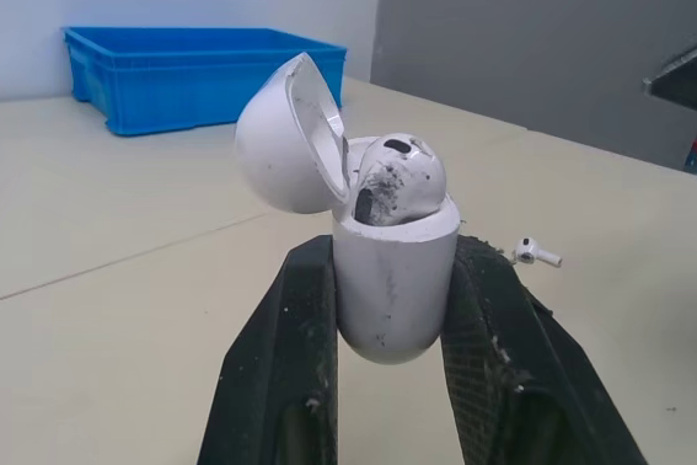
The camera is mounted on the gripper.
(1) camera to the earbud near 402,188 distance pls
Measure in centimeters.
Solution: About 7.1 cm.
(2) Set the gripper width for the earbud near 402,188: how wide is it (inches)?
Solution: About 0.5 in.
